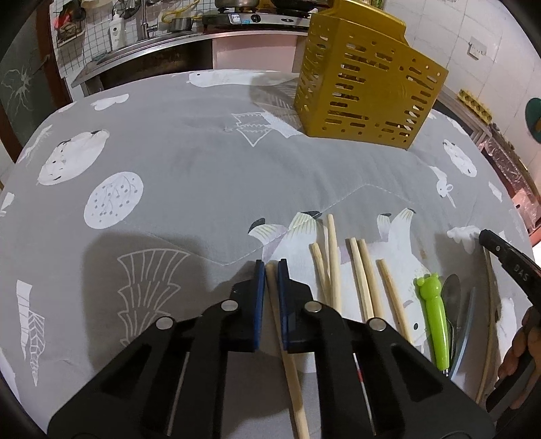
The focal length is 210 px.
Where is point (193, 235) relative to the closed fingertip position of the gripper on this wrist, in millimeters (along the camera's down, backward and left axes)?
(-21, -1, 50)

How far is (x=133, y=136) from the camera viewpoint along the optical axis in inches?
7.07

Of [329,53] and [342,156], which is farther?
[342,156]

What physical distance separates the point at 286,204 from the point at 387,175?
0.12 metres

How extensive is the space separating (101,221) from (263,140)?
16.1 centimetres

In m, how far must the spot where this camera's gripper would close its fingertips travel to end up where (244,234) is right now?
0.03

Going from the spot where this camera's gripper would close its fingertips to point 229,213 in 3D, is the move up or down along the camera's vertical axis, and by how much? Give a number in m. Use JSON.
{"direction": "up", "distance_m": 0.036}

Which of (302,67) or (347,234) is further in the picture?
(302,67)

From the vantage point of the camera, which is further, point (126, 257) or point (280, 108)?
point (280, 108)

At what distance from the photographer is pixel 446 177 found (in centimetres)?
20.8

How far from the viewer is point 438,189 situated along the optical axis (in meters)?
0.19

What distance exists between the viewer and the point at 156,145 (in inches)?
6.83

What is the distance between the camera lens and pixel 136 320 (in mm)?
95

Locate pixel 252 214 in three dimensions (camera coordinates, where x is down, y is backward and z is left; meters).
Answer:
(0.000, -0.146, 0.013)

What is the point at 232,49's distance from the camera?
74.8 cm

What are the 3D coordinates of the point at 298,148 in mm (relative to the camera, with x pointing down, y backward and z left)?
(-64, -190, -26)

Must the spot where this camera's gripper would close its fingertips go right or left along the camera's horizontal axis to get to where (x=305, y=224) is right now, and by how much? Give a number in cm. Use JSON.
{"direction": "right", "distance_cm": 2.5}

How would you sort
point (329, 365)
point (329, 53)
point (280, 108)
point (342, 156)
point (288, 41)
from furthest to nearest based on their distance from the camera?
point (288, 41) → point (280, 108) → point (342, 156) → point (329, 53) → point (329, 365)

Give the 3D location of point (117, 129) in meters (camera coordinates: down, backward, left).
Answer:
(-0.102, -0.184, 0.182)

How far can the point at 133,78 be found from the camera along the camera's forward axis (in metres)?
0.60

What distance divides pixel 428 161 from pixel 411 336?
0.757 ft

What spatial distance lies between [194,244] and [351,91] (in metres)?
0.19

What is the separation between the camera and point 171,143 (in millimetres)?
177

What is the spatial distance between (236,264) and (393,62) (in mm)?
221

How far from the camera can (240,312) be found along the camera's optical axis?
0.07 m

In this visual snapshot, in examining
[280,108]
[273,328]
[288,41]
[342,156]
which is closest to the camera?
[273,328]

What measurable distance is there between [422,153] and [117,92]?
0.50m
